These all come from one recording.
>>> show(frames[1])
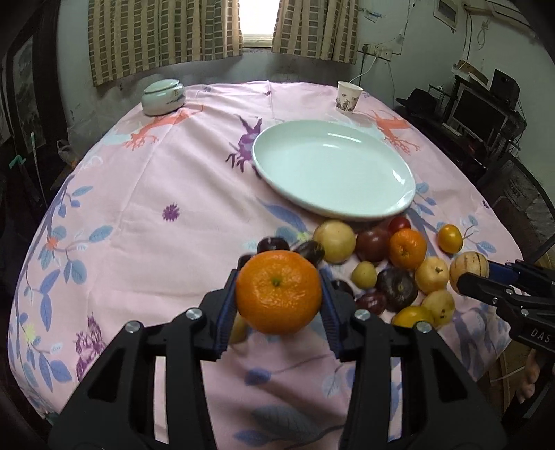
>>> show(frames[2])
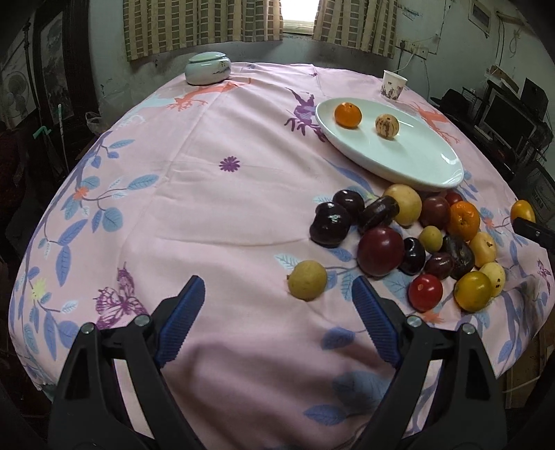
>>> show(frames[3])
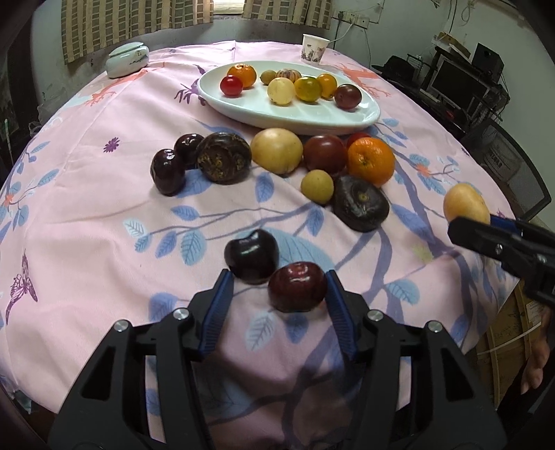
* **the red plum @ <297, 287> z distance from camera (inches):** 4.0
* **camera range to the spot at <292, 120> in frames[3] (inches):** 7.0
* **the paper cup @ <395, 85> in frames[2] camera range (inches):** 16.7
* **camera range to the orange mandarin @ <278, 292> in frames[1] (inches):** 3.5
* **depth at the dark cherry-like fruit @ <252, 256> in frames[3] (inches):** 4.4
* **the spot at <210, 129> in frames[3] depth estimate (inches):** 8.0
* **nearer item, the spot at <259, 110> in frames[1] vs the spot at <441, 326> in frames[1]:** spot at <441, 326> in frames[1]
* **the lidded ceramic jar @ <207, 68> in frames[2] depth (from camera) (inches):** 17.3
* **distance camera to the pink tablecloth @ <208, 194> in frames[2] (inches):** 8.3
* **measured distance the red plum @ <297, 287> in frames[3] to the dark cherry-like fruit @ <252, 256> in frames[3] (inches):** 1.2
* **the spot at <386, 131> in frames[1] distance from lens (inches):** 17.8
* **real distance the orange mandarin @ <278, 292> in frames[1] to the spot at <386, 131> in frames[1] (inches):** 20.5
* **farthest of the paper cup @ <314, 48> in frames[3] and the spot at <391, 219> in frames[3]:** paper cup @ <314, 48> in frames[3]
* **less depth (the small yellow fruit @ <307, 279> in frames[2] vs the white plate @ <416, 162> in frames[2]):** small yellow fruit
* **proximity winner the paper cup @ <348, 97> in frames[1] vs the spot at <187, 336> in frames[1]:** spot at <187, 336> in frames[1]
